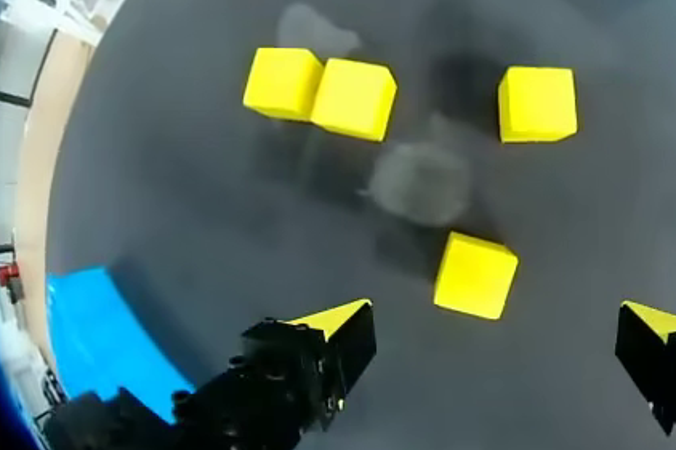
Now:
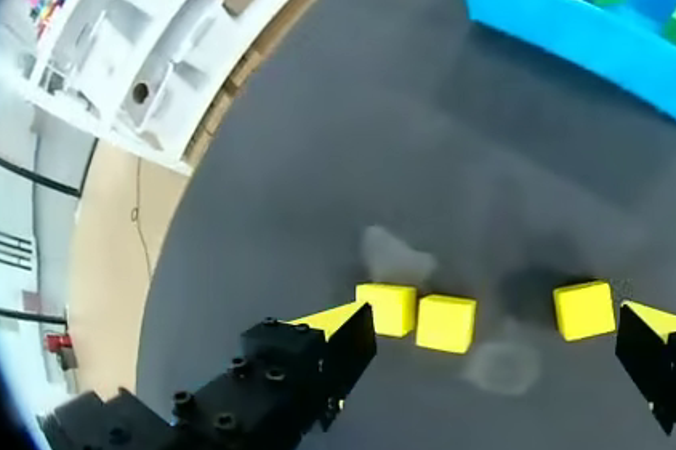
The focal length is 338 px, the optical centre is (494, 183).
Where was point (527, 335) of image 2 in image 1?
[457, 137]
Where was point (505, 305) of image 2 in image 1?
[433, 96]
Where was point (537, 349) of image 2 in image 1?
[467, 160]
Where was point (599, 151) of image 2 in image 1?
out of view
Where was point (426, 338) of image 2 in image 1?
[326, 110]
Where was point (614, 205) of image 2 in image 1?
[580, 16]
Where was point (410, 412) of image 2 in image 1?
[296, 242]
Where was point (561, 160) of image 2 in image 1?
out of view
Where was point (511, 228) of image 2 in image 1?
[457, 13]
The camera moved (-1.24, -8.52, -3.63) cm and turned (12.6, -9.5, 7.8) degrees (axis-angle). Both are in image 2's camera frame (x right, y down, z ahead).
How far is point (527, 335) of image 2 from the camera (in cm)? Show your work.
Same point in image 1: (457, 137)
Lens distortion: too large to triangulate
Depth by eye ≈ 21.0 cm
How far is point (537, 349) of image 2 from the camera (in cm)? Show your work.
Same point in image 1: (467, 160)
Lens distortion: too large to triangulate
Depth by eye ≈ 20.7 cm
